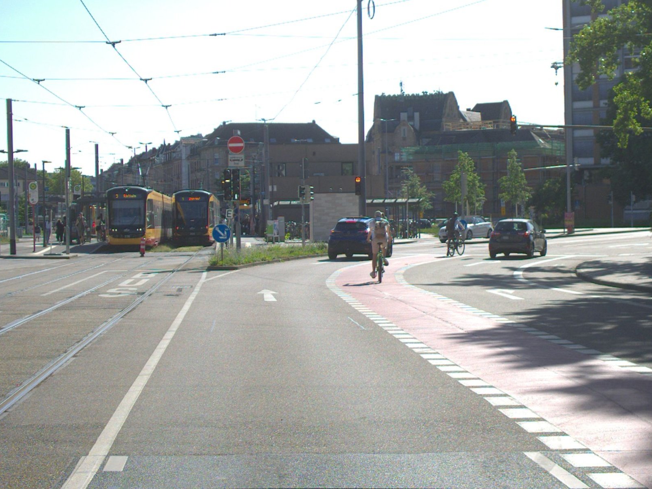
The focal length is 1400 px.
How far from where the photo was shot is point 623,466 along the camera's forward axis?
8.90 m

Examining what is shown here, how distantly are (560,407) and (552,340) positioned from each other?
22.8ft

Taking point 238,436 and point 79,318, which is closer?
point 238,436

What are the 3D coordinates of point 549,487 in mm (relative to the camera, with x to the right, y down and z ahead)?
(1301, 1407, 8143)

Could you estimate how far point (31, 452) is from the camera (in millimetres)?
9421

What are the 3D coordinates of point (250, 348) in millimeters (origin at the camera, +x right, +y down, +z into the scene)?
(-928, 1278, 17241)

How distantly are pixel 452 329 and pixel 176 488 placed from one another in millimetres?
12468

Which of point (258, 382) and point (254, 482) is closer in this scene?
point (254, 482)

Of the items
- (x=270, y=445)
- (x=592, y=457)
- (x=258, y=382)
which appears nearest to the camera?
(x=592, y=457)

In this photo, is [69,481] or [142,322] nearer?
[69,481]

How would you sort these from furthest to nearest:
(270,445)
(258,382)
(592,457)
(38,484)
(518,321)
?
(518,321), (258,382), (270,445), (592,457), (38,484)

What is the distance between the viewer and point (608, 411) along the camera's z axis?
11269 mm

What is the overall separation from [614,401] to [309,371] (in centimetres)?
384

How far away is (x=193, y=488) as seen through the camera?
810cm

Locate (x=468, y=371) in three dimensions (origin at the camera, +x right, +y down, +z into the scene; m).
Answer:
(1.48, 1.31, 14.51)

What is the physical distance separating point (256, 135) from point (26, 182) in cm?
2034

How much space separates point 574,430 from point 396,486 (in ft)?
8.26

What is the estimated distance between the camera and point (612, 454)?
9173mm

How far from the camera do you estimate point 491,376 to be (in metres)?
14.0

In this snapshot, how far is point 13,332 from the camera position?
20291 mm

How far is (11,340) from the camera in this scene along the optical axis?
61.3ft

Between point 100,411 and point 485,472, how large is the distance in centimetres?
399

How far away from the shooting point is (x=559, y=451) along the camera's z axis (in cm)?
939
